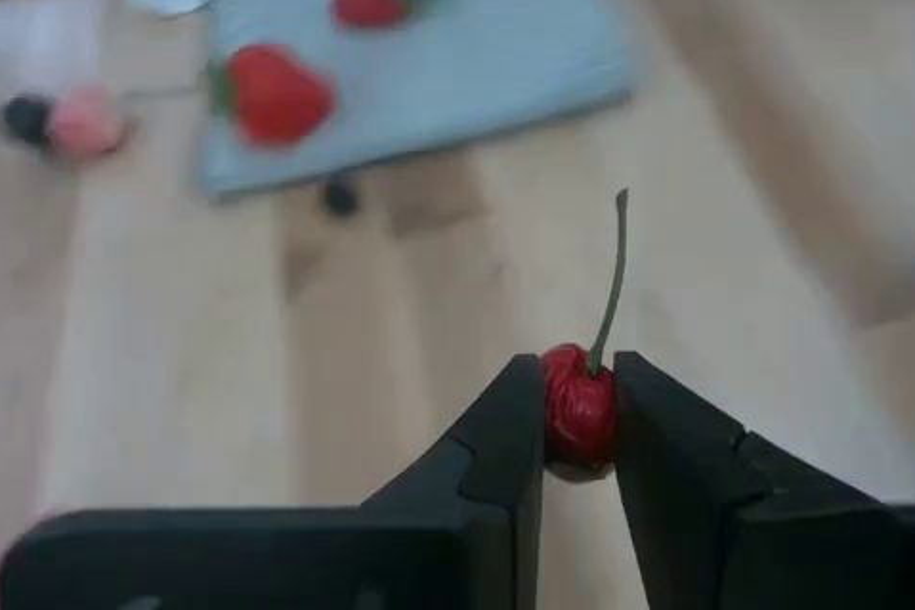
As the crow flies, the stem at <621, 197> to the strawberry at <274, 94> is 0.14 meters.
